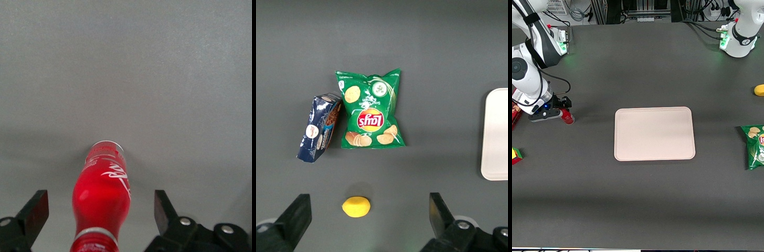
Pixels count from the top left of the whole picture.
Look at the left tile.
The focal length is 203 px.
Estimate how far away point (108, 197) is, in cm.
15.7
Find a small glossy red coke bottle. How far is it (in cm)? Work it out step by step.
Position in the image: (102, 191)
Endpoints: (72, 195), (130, 197)
Size in pixels = √((130 − 72)² + (197 − 195)²) = 58 px
Real size ≈ 4.9 cm
Depth = focal length × real size ÷ size in pixels = 203 × 4.9 ÷ 58 = 17.2 cm
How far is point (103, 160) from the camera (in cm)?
20.7
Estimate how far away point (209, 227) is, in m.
0.310
